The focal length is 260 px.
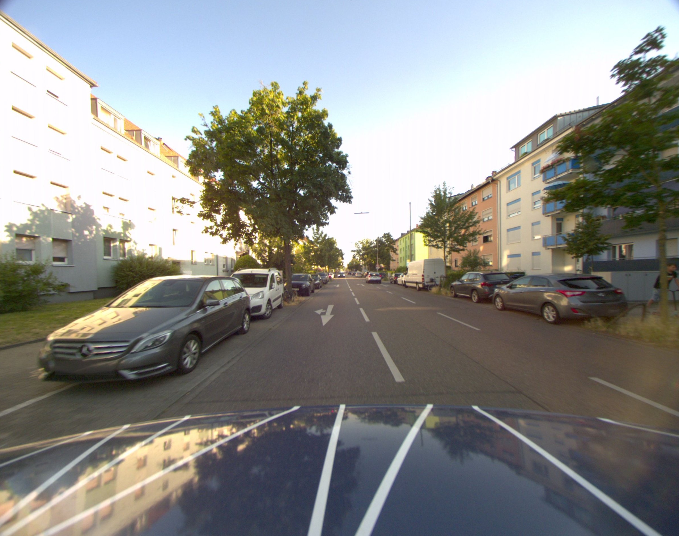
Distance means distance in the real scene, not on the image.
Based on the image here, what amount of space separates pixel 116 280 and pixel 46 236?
14.7ft

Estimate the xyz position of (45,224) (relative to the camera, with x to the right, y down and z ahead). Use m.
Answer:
(-13.90, -2.04, 12.48)

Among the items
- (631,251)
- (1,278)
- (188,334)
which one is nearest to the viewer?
(188,334)

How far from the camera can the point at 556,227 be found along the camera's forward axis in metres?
22.3

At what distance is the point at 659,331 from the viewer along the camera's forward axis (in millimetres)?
5554

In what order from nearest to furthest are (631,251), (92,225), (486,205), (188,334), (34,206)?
(188,334), (34,206), (92,225), (631,251), (486,205)

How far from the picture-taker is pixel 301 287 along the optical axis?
1728 cm

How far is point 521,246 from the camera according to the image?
26345mm

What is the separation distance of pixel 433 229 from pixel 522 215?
15221 millimetres

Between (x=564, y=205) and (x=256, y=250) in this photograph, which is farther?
(x=256, y=250)

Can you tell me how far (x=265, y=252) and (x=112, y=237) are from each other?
69.2 ft

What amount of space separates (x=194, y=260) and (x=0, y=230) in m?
14.9

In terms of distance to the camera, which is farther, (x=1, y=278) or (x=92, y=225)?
(x=92, y=225)

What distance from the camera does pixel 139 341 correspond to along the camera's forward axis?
140 inches

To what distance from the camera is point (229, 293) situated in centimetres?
619

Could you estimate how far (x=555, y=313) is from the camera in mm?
7432

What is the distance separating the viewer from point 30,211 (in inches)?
467

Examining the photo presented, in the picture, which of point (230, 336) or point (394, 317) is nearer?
point (230, 336)

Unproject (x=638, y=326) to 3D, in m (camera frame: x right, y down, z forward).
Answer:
(7.44, 1.45, 6.29)

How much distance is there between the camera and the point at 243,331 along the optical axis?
672cm

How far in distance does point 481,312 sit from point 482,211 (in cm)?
2852

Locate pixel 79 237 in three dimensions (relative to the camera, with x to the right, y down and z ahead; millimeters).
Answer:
(-13864, -1616, 13988)

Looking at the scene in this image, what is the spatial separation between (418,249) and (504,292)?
56.4 metres
